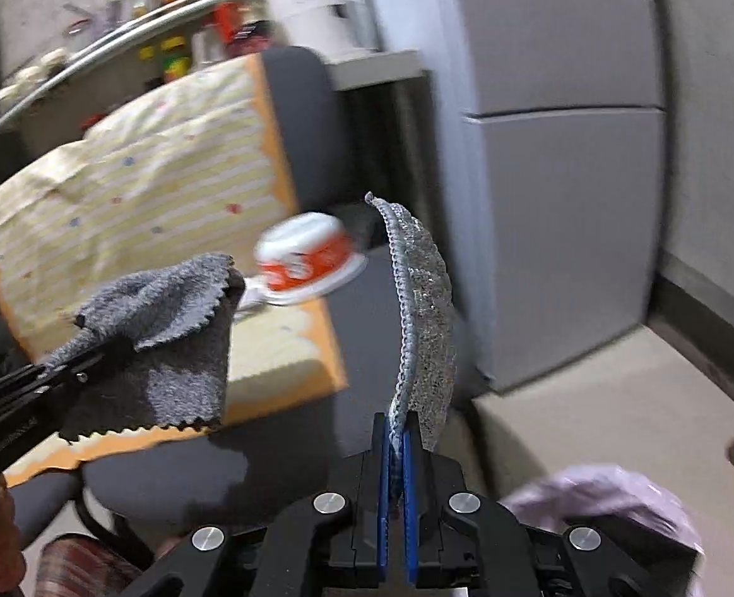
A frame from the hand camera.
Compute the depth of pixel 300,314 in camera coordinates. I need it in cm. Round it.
It's 45 centimetres away.
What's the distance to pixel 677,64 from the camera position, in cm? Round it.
I'd estimate 55 centimetres.
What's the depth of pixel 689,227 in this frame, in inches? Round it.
It's roughly 28 inches from the lens.
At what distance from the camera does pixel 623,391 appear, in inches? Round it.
About 29 inches.
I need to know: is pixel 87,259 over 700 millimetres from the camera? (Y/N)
N
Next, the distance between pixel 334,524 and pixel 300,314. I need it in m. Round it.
Around 0.38 metres, point to point.
